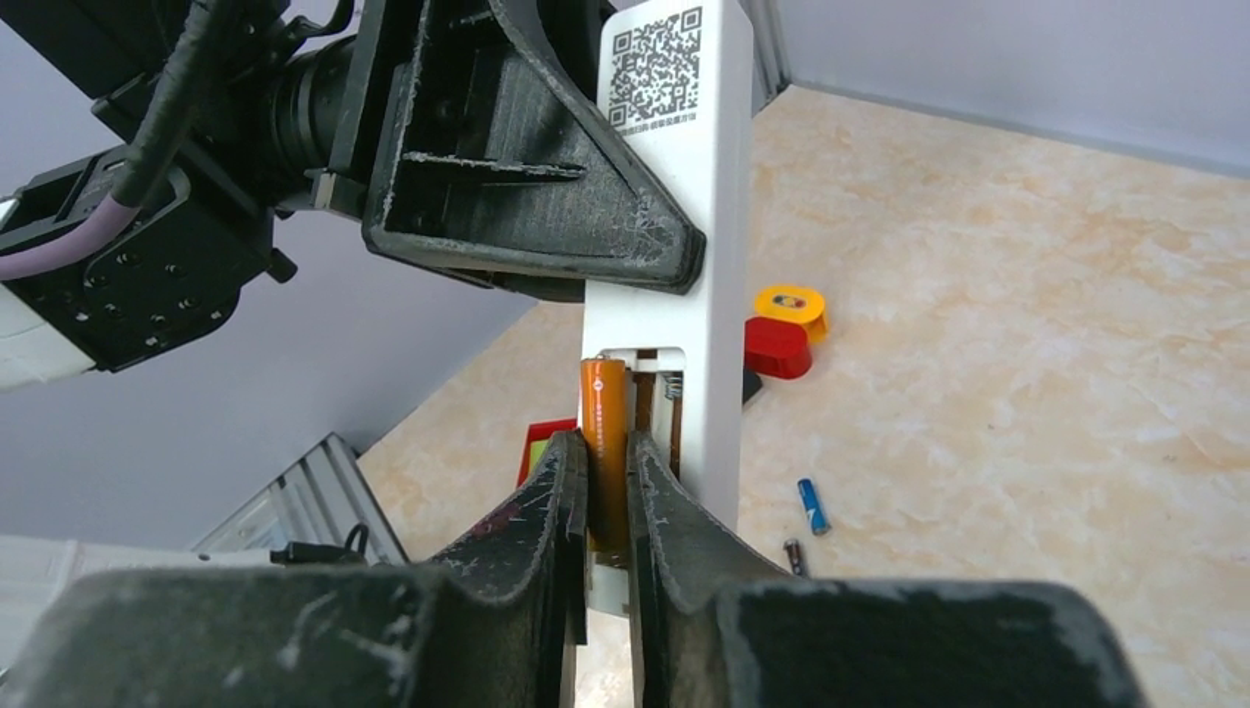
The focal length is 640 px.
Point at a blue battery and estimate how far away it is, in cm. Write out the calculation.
Location: (812, 506)
Endpoints: (803, 478), (822, 532)
Apparent span = √((822 − 803)² + (532 − 478)²) = 57 px
Physical span ≈ 4.2 cm
Distance = focal length × physical span ÷ apparent span = 640 × 4.2 ÷ 57 = 47.2 cm
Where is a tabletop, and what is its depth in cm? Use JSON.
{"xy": [1032, 370], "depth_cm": 47.2}
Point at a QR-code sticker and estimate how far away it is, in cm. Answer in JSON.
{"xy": [656, 67], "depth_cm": 15.1}
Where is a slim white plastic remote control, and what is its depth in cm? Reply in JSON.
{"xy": [665, 314], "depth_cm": 14.2}
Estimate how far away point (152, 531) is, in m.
0.649
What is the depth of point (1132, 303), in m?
0.476
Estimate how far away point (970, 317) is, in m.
0.518
